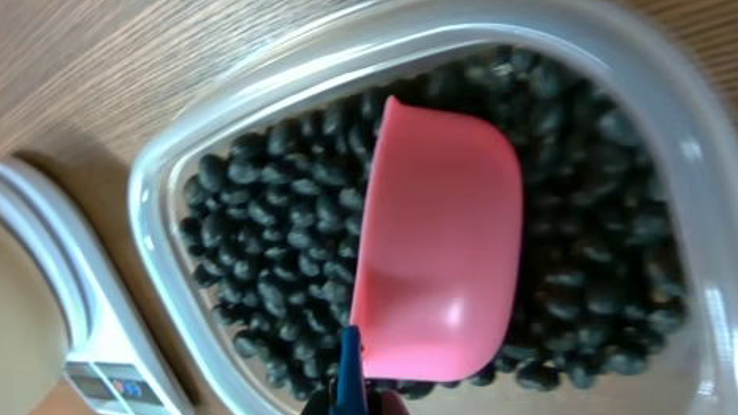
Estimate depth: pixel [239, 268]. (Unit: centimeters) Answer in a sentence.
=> From where the picture was taken, pixel [239, 268] is about 16.4cm away.
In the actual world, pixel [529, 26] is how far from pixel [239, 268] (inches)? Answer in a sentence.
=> The estimated distance from pixel [239, 268] to pixel [529, 26] is 4.6in.
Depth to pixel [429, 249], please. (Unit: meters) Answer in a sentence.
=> The camera is separated from pixel [429, 249] by 0.123m.
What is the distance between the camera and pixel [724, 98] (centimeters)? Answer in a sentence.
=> The distance from the camera to pixel [724, 98] is 13.3cm.
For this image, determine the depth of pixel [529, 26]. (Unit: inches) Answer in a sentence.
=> The distance from the camera to pixel [529, 26] is 3.1in.
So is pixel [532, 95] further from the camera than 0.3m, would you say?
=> No
